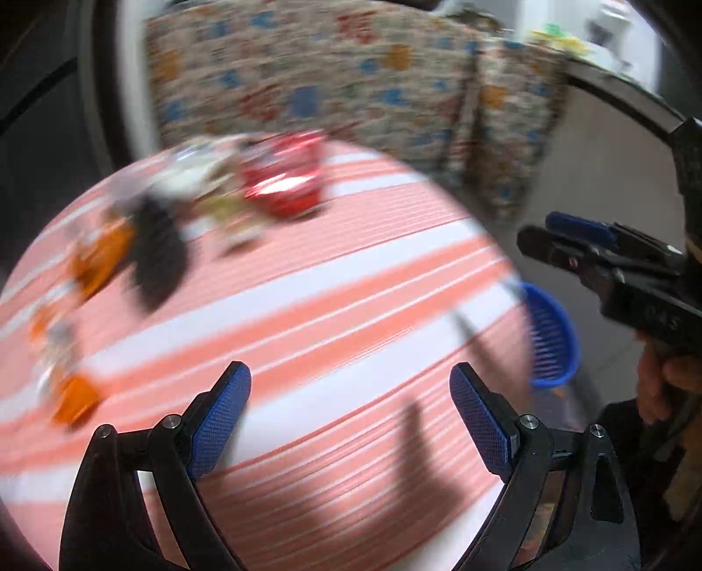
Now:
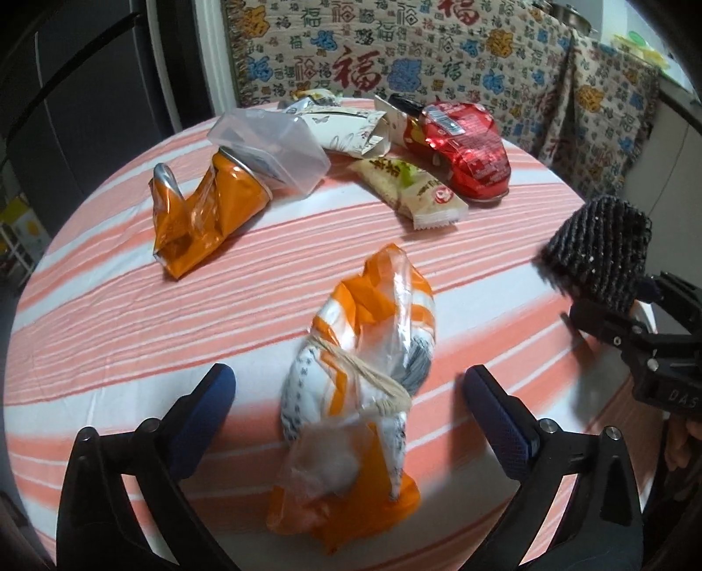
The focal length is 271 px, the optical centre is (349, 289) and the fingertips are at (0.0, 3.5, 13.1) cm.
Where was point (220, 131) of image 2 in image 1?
[116, 190]
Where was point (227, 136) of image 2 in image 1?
[120, 192]
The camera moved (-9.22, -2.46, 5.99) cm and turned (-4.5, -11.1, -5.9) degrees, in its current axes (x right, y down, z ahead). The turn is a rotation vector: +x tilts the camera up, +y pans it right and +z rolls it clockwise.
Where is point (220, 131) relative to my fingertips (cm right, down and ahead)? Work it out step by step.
Same point in image 1: (116, 190)
Lens distortion: too large to triangulate
Estimated depth ≈ 15.7 cm
Right of the camera ≈ -9.4 cm
Down from the camera ≈ -11.5 cm
From the fingertips = (right, down, depth) − fingertips = (-9.4, -11.5, 15.7) − (0.0, 3.5, 13.1) = (-9.4, -15.0, 2.6) cm
Between the fingers? no
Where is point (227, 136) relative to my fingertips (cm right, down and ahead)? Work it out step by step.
Same point in image 1: (120, 192)
Lens distortion: too large to triangulate
Estimated depth ≈ 15.2 cm
Right of the camera ≈ -8.4 cm
Down from the camera ≈ -10.6 cm
From the fingertips = (right, down, depth) − fingertips = (-8.4, -10.6, 15.2) − (0.0, 3.5, 13.1) = (-8.4, -14.1, 2.1) cm
Between the fingers? no
